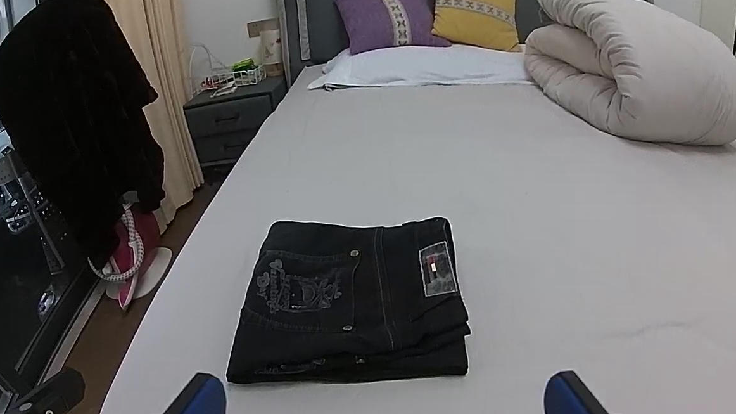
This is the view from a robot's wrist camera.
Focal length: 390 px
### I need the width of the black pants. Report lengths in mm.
250 mm

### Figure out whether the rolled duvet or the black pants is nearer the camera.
the black pants

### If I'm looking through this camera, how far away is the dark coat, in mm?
952 mm

